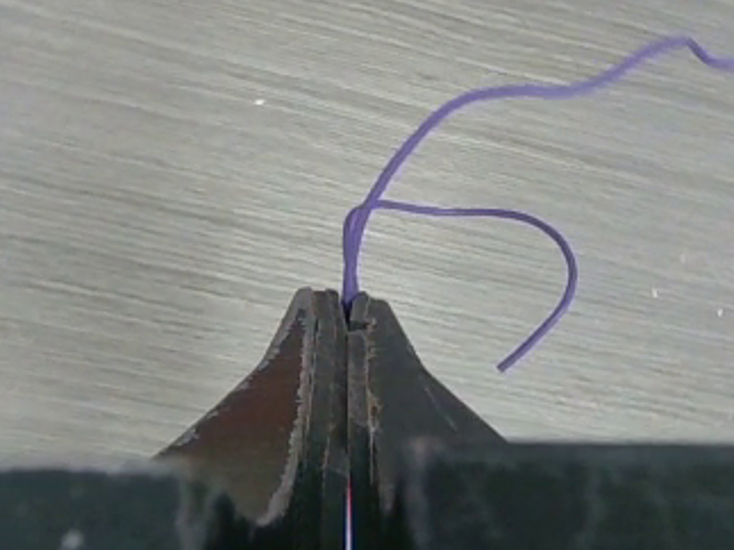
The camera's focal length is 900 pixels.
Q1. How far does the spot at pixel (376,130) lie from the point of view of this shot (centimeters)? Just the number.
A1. 40

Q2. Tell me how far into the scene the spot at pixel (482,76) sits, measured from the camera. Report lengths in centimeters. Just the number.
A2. 41

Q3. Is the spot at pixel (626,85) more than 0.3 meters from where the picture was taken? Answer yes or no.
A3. yes

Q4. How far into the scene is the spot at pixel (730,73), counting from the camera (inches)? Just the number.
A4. 17

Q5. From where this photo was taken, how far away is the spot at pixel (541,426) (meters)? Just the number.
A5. 0.41

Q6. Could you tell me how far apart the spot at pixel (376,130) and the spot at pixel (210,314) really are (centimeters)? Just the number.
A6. 11

